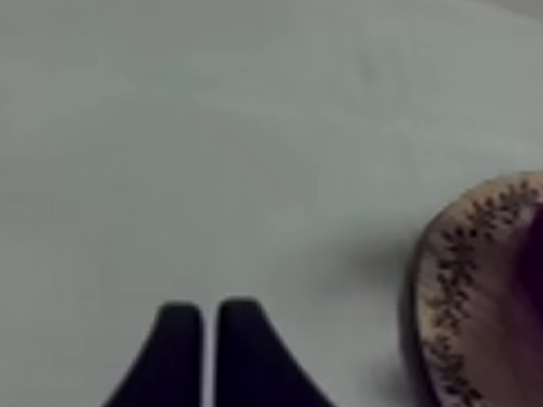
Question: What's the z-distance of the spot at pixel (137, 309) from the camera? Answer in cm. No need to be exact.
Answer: 36

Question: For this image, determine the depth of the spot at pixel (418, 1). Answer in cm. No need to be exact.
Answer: 69

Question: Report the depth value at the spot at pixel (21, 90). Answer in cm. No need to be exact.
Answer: 45

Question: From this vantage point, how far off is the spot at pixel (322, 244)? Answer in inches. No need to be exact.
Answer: 17

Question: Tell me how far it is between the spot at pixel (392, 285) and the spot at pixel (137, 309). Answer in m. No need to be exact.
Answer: 0.13

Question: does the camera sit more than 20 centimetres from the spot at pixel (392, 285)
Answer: Yes

